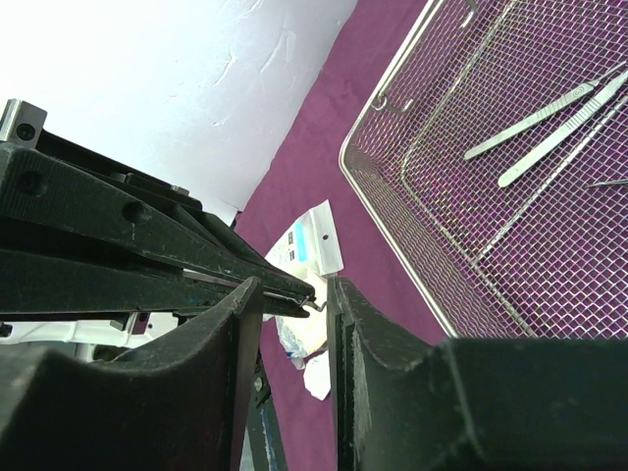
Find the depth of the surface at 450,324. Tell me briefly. Close to 24.7 centimetres.
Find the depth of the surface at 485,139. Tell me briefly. Close to 33.3 centimetres.
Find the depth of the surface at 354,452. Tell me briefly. Close to 7.7 centimetres.
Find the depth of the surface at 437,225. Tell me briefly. Close to 36.1 centimetres.
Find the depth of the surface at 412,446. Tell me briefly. Close to 4.6 centimetres.
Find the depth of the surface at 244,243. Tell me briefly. Close to 19.4 centimetres.
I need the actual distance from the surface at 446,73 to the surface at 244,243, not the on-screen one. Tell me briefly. Best guess: 30.1 centimetres.
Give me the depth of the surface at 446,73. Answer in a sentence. It's 38.1 centimetres away.
